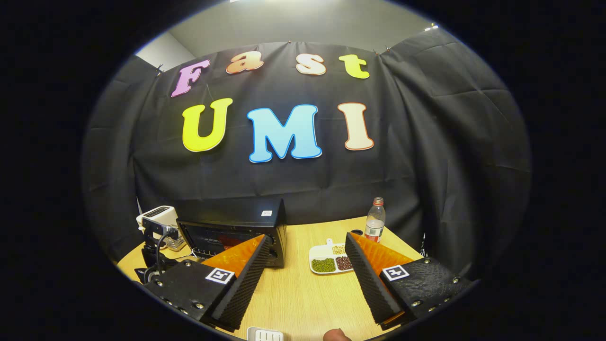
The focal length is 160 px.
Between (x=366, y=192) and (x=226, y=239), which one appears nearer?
(x=226, y=239)

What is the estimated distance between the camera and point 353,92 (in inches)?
27.70

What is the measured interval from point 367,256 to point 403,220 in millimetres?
801

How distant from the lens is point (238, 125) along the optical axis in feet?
2.124

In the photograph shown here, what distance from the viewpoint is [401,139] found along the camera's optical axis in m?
0.723

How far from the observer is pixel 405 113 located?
2.385 feet

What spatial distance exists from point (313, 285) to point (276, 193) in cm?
47.0

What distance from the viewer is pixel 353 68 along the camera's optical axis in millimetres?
718

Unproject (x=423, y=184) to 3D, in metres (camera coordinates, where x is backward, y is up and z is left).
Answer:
(-0.674, -0.071, -0.676)

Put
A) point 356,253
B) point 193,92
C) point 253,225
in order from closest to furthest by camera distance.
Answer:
point 356,253 → point 253,225 → point 193,92

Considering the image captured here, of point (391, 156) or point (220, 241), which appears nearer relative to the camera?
point (220, 241)

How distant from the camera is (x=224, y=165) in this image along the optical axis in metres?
0.650

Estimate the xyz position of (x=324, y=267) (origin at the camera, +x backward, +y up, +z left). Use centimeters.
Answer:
(-34.8, -29.7, -5.4)

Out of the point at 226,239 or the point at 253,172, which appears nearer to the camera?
the point at 226,239

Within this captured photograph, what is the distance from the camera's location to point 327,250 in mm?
423

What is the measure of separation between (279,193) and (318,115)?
0.458 meters

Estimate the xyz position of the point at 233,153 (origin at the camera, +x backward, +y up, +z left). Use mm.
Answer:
(-652, 107, 335)

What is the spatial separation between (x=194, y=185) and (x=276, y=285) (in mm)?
656

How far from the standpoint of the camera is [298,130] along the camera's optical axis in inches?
26.49

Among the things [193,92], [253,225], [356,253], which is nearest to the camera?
[356,253]

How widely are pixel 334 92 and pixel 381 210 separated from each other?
0.685 m

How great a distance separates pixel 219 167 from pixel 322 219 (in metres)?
0.569

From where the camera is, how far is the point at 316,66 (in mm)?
685
